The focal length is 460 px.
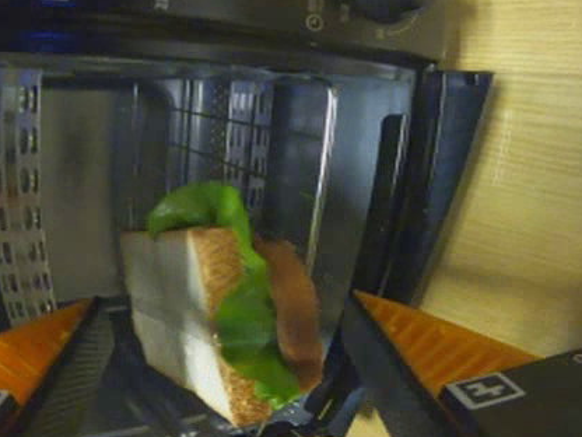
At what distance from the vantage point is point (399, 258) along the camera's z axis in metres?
0.193

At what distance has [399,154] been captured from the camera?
168 millimetres

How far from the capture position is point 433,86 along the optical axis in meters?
0.162

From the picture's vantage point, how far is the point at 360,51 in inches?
5.55

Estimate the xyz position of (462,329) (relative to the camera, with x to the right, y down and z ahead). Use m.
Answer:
(0.051, 0.039, 0.126)

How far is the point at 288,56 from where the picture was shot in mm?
131

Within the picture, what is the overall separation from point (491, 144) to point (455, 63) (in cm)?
4.1

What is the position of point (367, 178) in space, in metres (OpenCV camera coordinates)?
(0.030, -0.017, 0.174)

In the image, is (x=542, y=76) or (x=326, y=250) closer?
(x=542, y=76)

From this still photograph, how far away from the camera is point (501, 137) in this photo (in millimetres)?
159

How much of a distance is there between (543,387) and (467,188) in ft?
0.364

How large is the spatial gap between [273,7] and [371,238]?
0.354 feet

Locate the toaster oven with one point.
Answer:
[153,90]

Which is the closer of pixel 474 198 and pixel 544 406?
pixel 544 406

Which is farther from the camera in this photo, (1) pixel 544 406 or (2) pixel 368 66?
(2) pixel 368 66

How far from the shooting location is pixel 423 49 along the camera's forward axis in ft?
0.505

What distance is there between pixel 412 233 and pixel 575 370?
0.356 ft

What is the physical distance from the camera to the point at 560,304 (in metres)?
0.146
